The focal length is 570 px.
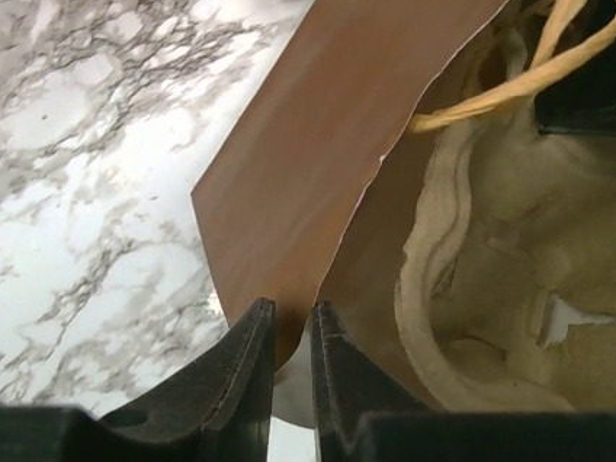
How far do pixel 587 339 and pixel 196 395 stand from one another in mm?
156

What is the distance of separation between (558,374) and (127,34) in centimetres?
40.7

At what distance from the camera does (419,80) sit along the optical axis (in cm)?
16.3

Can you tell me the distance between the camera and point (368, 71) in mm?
197

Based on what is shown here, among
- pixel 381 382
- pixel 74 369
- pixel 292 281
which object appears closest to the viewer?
pixel 381 382

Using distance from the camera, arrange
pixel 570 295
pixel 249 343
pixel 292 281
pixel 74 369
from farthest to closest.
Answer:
pixel 74 369 → pixel 570 295 → pixel 292 281 → pixel 249 343

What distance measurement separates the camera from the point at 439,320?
0.195 metres

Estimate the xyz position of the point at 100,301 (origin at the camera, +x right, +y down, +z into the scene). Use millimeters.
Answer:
(-164, 56, 450)

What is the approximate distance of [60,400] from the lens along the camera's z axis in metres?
0.451

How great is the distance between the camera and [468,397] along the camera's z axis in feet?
0.496

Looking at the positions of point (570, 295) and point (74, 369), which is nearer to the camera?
point (570, 295)

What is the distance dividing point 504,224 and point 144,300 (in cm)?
31.9

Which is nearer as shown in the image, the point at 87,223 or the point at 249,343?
the point at 249,343

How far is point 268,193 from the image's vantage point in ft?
0.731

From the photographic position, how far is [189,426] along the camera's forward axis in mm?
71

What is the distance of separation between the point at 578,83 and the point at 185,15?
14.22 inches

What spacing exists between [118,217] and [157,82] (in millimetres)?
111

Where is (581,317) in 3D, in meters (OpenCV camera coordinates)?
(0.097, 0.031, 0.199)

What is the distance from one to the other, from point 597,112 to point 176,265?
350mm

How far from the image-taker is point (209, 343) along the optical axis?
17.24 inches

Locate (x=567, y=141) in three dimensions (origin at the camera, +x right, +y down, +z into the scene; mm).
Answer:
(84, -29, 182)

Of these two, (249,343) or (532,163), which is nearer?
(249,343)

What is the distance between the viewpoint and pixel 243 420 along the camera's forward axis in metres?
0.089
